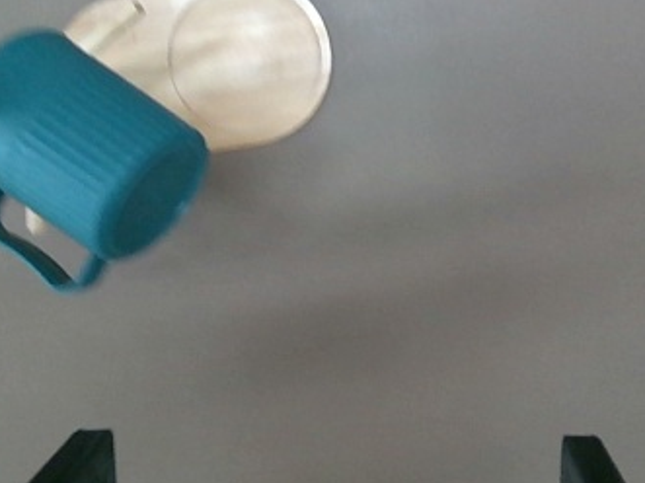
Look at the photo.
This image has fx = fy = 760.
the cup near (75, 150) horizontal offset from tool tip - Left 13.2 centimeters
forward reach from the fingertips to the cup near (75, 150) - 18.1 centimeters
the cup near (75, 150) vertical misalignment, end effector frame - Up 5.1 centimeters
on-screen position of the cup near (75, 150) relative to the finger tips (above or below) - Above
